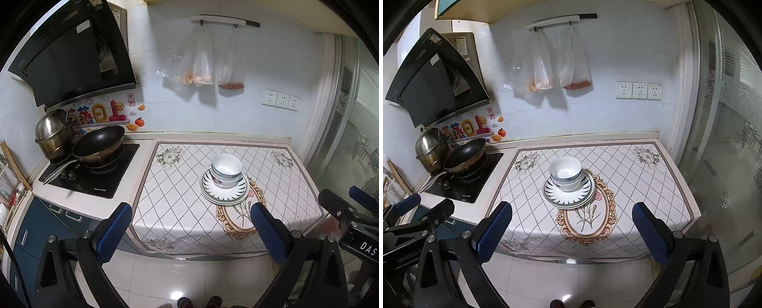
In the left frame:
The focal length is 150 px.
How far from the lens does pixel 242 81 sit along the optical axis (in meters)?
0.635

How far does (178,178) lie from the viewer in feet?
2.107

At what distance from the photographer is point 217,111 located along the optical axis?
779mm

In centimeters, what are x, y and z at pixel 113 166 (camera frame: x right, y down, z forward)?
(-39.6, 2.8, 67.1)

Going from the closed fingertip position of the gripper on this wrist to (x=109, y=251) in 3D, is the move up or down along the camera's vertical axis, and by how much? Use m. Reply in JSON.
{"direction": "down", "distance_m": 0.022}

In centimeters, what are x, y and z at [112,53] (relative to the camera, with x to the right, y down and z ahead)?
(-34.5, -47.5, 44.3)

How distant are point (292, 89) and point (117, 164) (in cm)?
108.9

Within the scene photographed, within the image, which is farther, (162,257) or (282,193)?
(162,257)

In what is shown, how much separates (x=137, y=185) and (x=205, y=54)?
2.150 feet

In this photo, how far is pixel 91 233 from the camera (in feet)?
0.216

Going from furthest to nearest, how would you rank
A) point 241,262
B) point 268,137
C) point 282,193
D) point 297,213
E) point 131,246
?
point 241,262
point 268,137
point 131,246
point 282,193
point 297,213

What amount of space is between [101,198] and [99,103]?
596mm

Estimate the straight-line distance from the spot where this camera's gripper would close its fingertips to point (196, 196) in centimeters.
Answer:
45.2

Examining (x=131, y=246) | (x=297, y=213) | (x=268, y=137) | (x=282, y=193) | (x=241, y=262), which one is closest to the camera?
(x=297, y=213)

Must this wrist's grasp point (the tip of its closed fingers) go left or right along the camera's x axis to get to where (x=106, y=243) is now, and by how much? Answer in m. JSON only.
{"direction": "left", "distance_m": 0.051}

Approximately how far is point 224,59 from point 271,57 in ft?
0.906

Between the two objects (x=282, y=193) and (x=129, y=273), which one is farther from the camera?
(x=129, y=273)

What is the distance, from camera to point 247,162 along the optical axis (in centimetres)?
72.6

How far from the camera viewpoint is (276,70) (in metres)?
0.576

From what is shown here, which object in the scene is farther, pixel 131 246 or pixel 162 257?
pixel 162 257

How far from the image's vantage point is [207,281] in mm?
855

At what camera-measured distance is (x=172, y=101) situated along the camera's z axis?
754 millimetres

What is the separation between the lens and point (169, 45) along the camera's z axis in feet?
1.777

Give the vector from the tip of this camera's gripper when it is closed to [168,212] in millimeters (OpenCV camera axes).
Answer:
(-80, 156, 380)

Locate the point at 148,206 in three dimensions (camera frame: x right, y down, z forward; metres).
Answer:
(-0.161, 0.177, 0.528)

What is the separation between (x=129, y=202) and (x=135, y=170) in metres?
0.190

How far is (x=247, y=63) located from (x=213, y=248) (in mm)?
894
